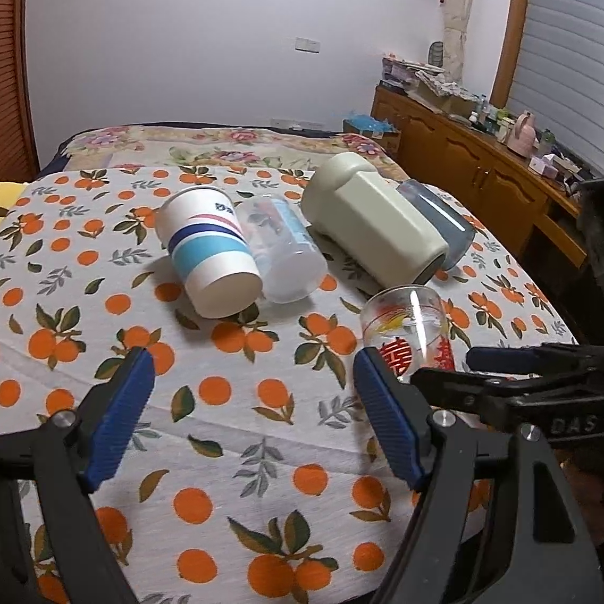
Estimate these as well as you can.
the striped paper cup @ (198, 226) breadth - 5 cm
the striped paper cup @ (198, 226) long side - 10 cm
greater camera distance (the striped paper cup @ (198, 226), the orange-print cloth @ (253, 485)) - The striped paper cup
